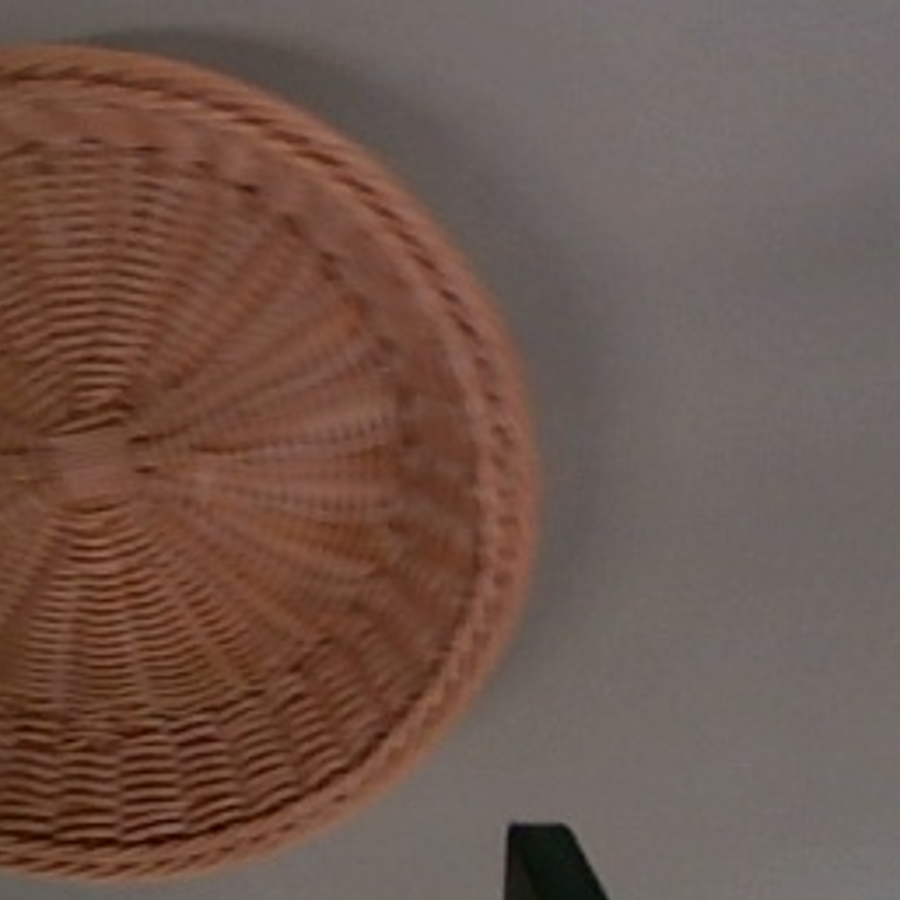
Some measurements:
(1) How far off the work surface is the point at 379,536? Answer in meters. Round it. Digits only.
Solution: 0.02
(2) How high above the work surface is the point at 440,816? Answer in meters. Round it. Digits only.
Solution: 0.00
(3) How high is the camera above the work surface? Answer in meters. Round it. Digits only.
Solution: 0.44
